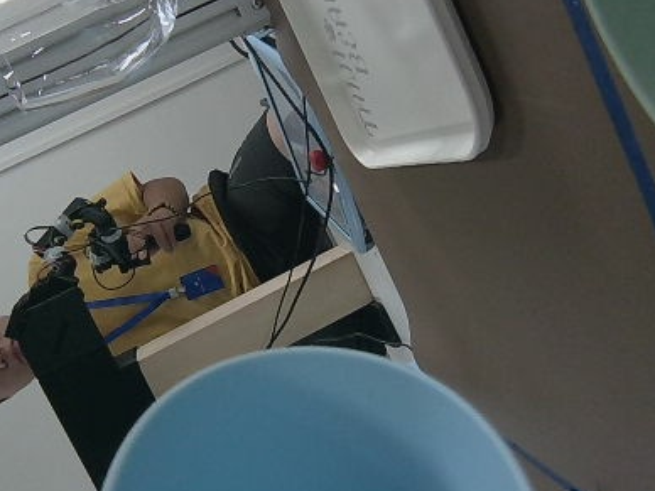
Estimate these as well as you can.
Q: Measure how much further back pixel [284, 309] is relative to pixel [532, 287].
A: Just about 0.86 meters.
Q: Please tell me whether pixel [635, 66] or pixel [330, 282] is farther from the camera.
A: I think pixel [330, 282].
Q: What distance separates pixel [355, 88] from the camera?
A: 0.53 meters.
Q: Estimate depth: pixel [351, 270].
A: About 1.31 meters from the camera.
Q: From where this photo was taken, how far away is pixel [270, 154]?
A: Roughly 1.43 meters from the viewpoint.
Q: How much is the distance from pixel [532, 287] to pixel [330, 282]?
A: Looks like 0.88 meters.
